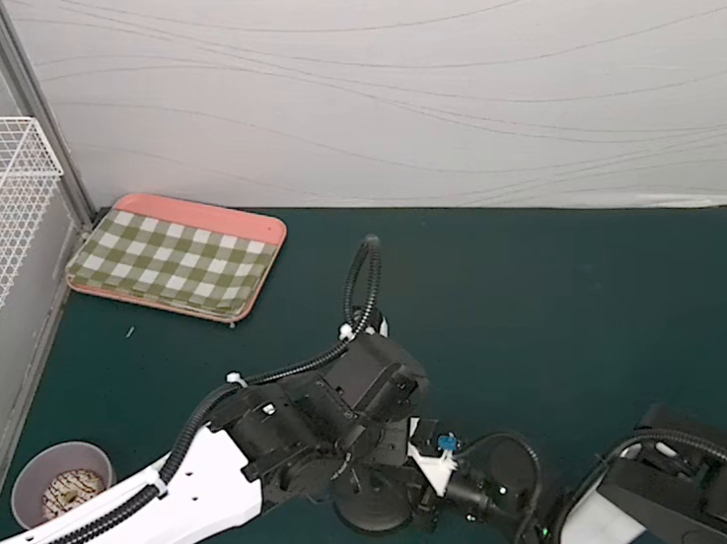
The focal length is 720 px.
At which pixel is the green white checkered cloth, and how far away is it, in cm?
(153, 260), 116.2 cm
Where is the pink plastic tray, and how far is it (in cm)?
(176, 212), 123.2 cm
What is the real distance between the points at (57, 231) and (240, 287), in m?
0.362
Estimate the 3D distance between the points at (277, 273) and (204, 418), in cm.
65.5
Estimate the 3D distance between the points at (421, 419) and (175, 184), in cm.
69.1
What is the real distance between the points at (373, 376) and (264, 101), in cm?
66.5
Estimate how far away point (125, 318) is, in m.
1.096
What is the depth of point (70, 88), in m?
1.080
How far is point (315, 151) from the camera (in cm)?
118.8
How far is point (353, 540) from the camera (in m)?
0.900
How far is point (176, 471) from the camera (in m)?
0.483
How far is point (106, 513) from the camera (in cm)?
45.1
